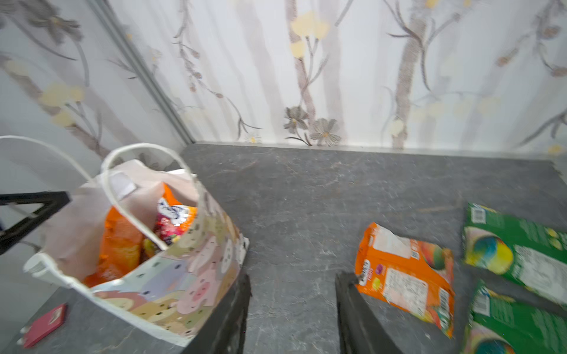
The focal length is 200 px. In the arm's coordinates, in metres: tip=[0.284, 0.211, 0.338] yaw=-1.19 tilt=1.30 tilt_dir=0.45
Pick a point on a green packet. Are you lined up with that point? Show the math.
Green packet: at (508, 245)
Spot straight below the gripper: below the image
Gap right in the image ≈ 0.307 m
Gap up in the image ≈ 0.128 m
Image right, in the arm's axes = (cos(yaw), sin(yaw)) = (cos(-1.19), sin(-1.19)) = (0.372, -0.928)
Image up, in the arm's axes = (-sin(yaw), cos(yaw)) = (0.928, 0.372)
Move = gap right × image right + gap up × image up = 0.307 × (0.372, -0.928) + 0.128 × (0.928, 0.372) = (0.233, -0.237) m
Target = tip + move = (0.284, 0.211) + (0.233, -0.237) = (0.517, -0.026) m
Distance to move = √(0.233² + (-0.237)²) = 0.332 m
Lined up (within 0.02 m)? 0.332 ≥ 0.02, so no
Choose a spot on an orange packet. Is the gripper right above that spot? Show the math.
Orange packet: at (404, 267)
Spot straight below the gripper: below the image
Gap right in the image ≈ 0.132 m
Gap up in the image ≈ 0.110 m
Image right, in the arm's axes = (cos(yaw), sin(yaw)) = (cos(-1.19), sin(-1.19)) = (0.372, -0.928)
Image up, in the arm's axes = (-sin(yaw), cos(yaw)) = (0.928, 0.372)
Move = gap right × image right + gap up × image up = 0.132 × (0.372, -0.928) + 0.110 × (0.928, 0.372) = (0.151, -0.082) m
Target = tip + move = (0.284, 0.211) + (0.151, -0.082) = (0.435, 0.129) m
Distance to move = √(0.151² + (-0.082)²) = 0.172 m
Lined up (within 0.02 m)? 0.172 ≥ 0.02, so no
